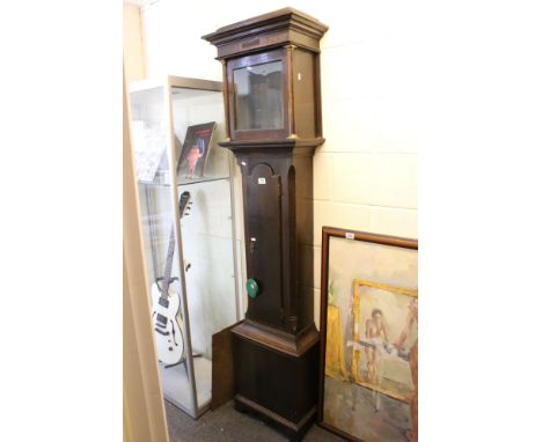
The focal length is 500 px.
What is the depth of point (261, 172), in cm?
245.1
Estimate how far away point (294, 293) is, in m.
2.51
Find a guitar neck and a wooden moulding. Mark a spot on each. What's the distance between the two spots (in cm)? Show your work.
Guitar neck: pixel (173, 247), depth ~ 277.5 cm
Wooden moulding: pixel (268, 32), depth ~ 224.6 cm
Difference across the image ~ 113.0 cm
Depth difference = 277.5 - 224.6 = 52.9 cm
Distance = sqrt(difference across the image**2 + depth difference**2) = sqrt(113.0**2 + 52.9**2) = 124.8 cm
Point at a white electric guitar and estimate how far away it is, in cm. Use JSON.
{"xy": [169, 306], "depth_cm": 283.8}
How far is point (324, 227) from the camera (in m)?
2.55
